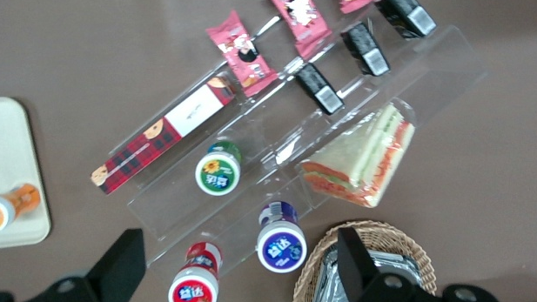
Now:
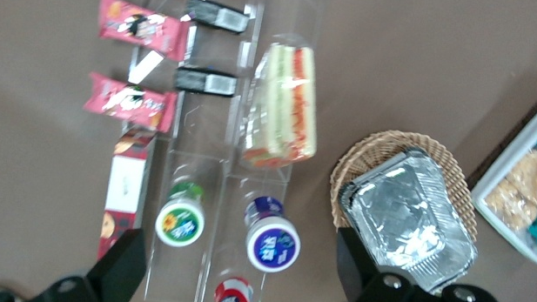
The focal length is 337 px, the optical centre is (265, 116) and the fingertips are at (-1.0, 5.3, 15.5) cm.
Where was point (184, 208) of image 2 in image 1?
[231, 165]
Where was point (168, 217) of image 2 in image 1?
[214, 162]
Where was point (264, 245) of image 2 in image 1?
[277, 242]
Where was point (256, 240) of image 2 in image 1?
[274, 234]
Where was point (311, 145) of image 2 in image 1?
[376, 199]
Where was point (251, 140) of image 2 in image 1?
[326, 159]
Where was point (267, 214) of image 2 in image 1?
[292, 221]
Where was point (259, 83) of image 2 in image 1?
[358, 122]
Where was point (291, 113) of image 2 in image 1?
[378, 165]
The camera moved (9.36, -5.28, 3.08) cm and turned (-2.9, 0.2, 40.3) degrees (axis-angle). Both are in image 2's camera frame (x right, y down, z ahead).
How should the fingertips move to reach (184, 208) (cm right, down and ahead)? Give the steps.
Match in image 1: (231, 165)
Lens distortion: small
Corrected for the turn = (231, 165) rotated by (2.9, -0.2, -40.3) degrees = (264, 160)
Parallax in x = 264 - 184 = 80 px
Pixels from centre = 264 - 265 = -1 px
Depth = (focal length × move right - pixels from centre × move ahead) / parallax = (337 × 9.36 - (-1) × 3.08) / 80 = (3154.32 - (-3.08)) / 80 = 3157.4 / 80 = 39.5 cm
Right of the camera = (x - centre x) × depth / focal length = (184 - 265) × 39.5 / 337 = -9.5 cm
Down from the camera = (y - centre y) × depth / focal length = (208 - 116) × 39.5 / 337 = 10.8 cm
Offset = (right, down, depth) - fingertips = (-9.5, 10.8, 39.5) - (-1.0, 5.3, 15.5) = (-8.5, 5.5, 24.0) cm
Between the fingers? no
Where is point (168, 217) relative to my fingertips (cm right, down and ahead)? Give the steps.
Match in image 1: (214, 162)
Lens distortion: small
Corrected for the turn = (214, 162) rotated by (2.9, -0.2, -40.3) degrees = (249, 168)
Parallax in x = 249 - 168 = 81 px
Pixels from centre = 249 - 265 = -16 px
Depth = (focal length × move right - pixels from centre × move ahead) / parallax = (337 × 9.36 - (-16) × 3.08) / 81 = (3154.32 - (-49.28)) / 81 = 3203.6 / 81 = 39.6 cm
Right of the camera = (x - centre x) × depth / focal length = (168 - 265) × 39.6 / 337 = -11.4 cm
Down from the camera = (y - centre y) × depth / focal length = (217 - 116) × 39.6 / 337 = 11.9 cm
Offset = (right, down, depth) - fingertips = (-11.4, 11.9, 39.6) - (-1.0, 5.3, 15.5) = (-10.4, 6.6, 24.1) cm
Between the fingers? no
